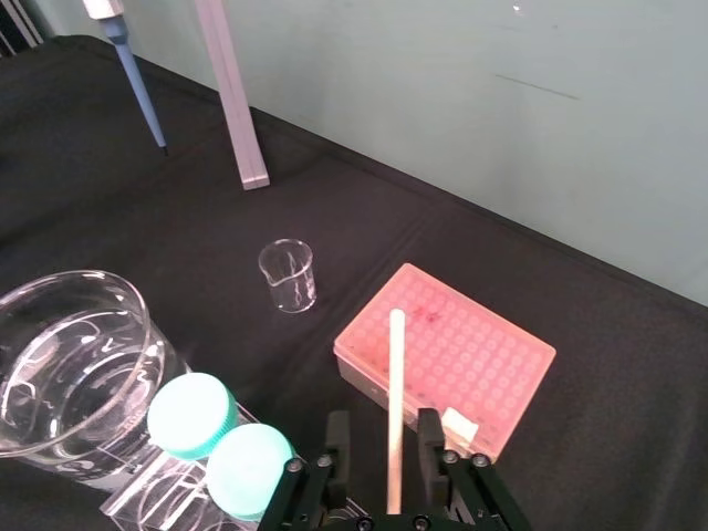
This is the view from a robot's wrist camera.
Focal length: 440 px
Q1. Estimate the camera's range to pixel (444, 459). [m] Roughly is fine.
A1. 0.15

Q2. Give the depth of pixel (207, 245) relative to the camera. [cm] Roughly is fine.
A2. 39

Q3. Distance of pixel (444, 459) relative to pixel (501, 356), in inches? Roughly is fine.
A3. 5

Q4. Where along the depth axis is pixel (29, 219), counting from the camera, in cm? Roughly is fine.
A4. 42

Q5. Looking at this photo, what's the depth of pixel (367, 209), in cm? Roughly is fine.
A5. 42

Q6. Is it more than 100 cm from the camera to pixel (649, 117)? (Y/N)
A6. N

